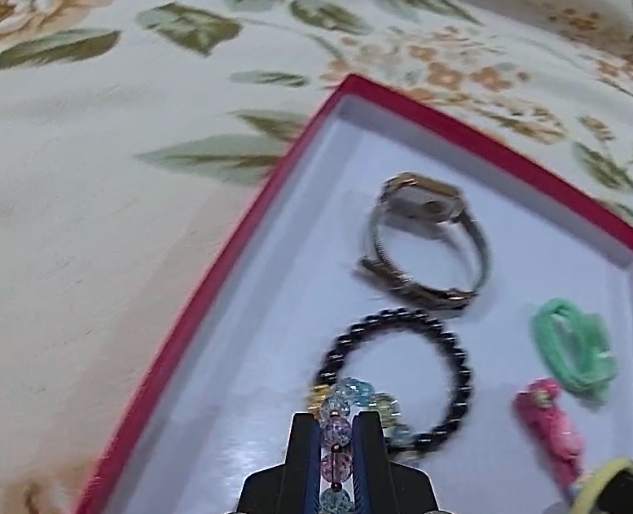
Give the pixel coordinates of the pink hair clip.
Answer: [548, 419]
Give the 3D distance separating the green scrunchie at [573, 346] and the spot at pixel [10, 120].
Answer: 0.319 metres
Where in the image do you see the wristwatch, and how far from the camera (in m)?
Answer: [426, 248], 0.232 metres
How far does the spot at pixel [60, 169] lie from the point of view of this shot?
Answer: 0.225 metres
Could you work out the distance between the spot at pixel [175, 367] and the spot at pixel [418, 334]?
Answer: 0.101 metres
